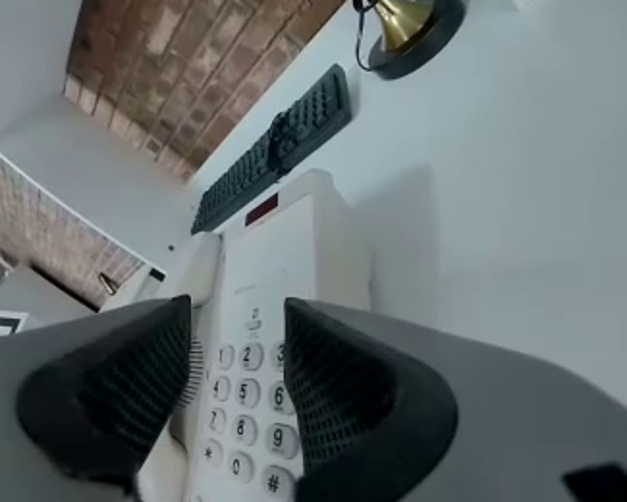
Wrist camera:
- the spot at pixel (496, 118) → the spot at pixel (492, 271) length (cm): 10
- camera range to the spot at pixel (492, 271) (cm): 15
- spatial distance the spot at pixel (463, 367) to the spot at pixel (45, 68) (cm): 75
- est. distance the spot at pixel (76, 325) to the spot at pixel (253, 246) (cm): 13
